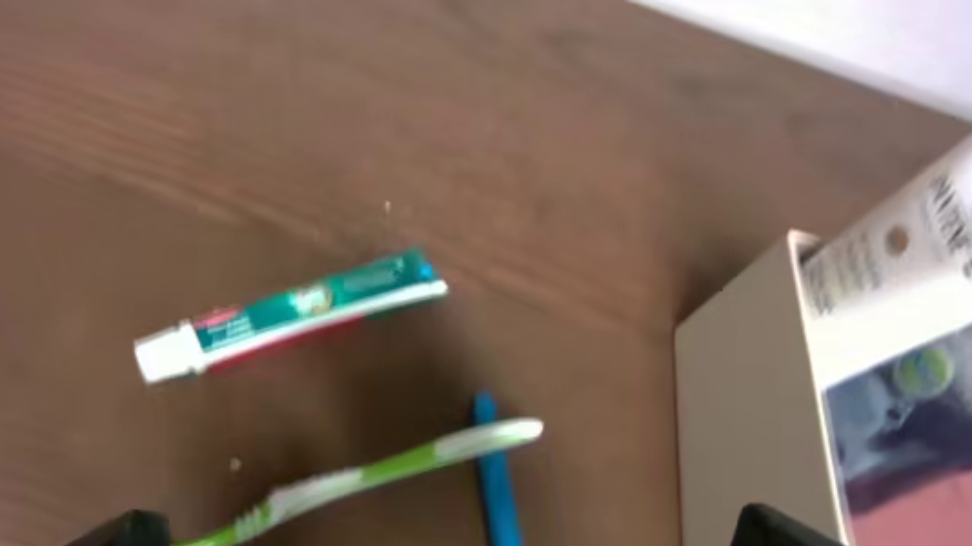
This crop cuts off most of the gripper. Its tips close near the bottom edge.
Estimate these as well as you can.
the toothpaste tube at (x=397, y=281) lateral side relative to the gripper: left
the toothpaste tube at (x=397, y=281) observed depth (cm): 29.1
